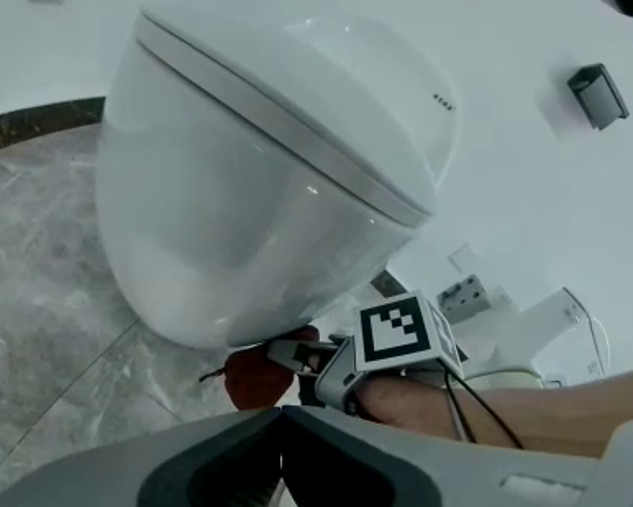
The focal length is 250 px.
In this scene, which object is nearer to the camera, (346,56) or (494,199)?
(346,56)

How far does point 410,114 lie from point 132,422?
739 mm

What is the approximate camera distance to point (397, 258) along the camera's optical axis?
957 mm

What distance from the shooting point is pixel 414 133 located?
0.47 m

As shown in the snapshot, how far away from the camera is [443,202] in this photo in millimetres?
827

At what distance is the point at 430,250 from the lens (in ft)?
2.98

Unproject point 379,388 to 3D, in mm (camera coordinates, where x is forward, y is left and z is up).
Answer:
(176, -52, -104)

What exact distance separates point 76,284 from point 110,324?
0.10m

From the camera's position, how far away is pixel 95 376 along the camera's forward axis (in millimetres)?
260

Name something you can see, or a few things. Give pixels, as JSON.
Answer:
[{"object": "white toilet", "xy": [250, 169]}]

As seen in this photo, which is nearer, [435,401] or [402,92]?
[435,401]

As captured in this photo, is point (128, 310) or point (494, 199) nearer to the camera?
point (128, 310)

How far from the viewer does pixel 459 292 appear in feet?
1.62

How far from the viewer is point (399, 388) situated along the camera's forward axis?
0.564 ft

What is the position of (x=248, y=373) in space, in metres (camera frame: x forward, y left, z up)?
(0.267, 0.079, -0.143)

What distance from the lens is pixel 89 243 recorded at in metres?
0.37

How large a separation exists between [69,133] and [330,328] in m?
0.96

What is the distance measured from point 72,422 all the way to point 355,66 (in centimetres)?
78.9
